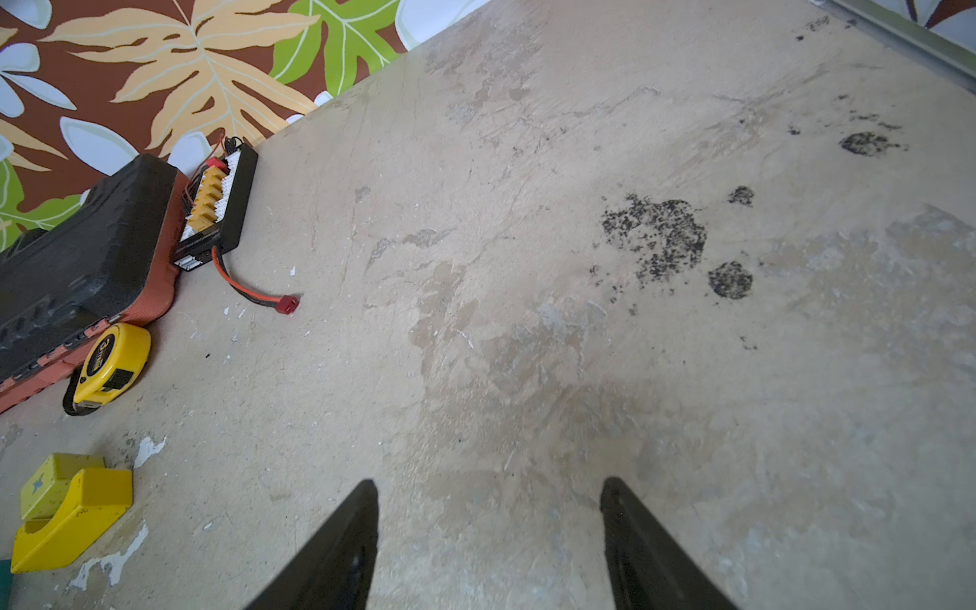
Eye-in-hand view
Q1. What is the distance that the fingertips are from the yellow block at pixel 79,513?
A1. Roughly 11.8 in.

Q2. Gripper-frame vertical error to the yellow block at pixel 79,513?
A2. Down by 4.9 in.

